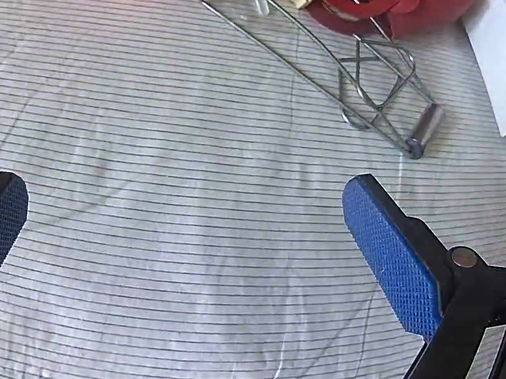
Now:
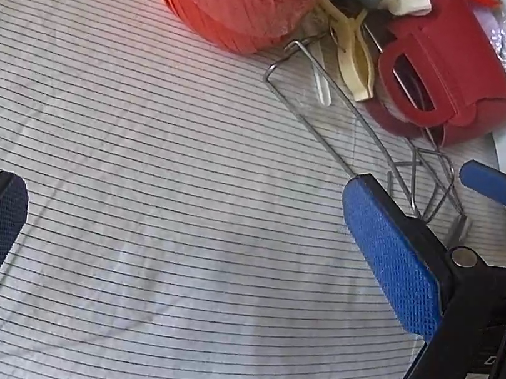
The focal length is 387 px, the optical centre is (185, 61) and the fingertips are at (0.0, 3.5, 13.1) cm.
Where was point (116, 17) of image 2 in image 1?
out of view
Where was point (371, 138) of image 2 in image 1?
[313, 38]
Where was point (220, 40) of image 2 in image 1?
out of view
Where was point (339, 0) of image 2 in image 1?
out of view
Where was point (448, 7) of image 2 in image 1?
out of view
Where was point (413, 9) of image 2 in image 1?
out of view
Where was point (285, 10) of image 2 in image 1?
out of view
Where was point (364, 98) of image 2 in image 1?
[303, 4]
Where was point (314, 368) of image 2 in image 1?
[270, 253]
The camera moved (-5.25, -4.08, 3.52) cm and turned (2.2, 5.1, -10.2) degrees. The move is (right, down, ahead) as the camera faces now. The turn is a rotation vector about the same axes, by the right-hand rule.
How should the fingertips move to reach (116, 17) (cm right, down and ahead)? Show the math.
Match in image 1: out of view, so can't triangulate
Estimated depth ~ 21.4 cm
Right of the camera = (x - centre x) * depth / focal length = (116 - 185) * 21.4 / 387 = -3.8 cm
Down from the camera = (y - centre y) * depth / focal length = (17 - 61) * 21.4 / 387 = -2.4 cm
Offset = (right, down, depth) - fingertips = (-3.8, -2.4, 21.4) - (0.0, 3.5, 13.1) = (-3.8, -5.9, 8.3) cm
If I closed now, would that point be between the fingertips? no
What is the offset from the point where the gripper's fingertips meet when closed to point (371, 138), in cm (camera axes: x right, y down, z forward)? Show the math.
Match in image 1: (313, 38)
Lens distortion: too large to triangulate
Estimated depth ~ 22.2 cm
Right of the camera ~ 11.8 cm
Down from the camera ~ 4.9 cm
Offset = (right, down, depth) - fingertips = (11.8, 4.9, 22.2) - (0.0, 3.5, 13.1) = (11.8, 1.4, 9.1) cm
If I closed now, would that point be between the fingertips? no
